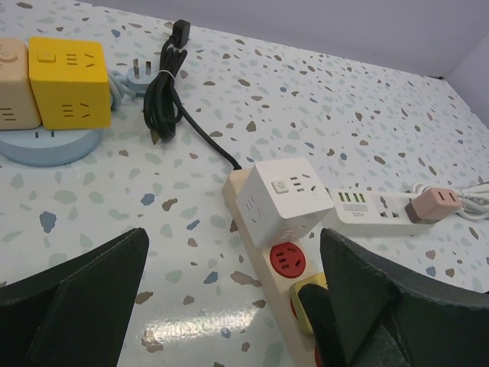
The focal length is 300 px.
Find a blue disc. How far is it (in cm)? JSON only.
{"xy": [46, 141], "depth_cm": 27.6}
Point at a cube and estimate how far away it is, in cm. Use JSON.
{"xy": [284, 200], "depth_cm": 24.4}
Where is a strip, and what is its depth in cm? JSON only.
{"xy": [243, 229], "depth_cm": 30.9}
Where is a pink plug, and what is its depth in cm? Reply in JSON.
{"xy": [437, 203], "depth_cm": 33.7}
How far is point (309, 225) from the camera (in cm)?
27.5
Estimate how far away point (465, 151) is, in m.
0.591
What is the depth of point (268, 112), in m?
0.459
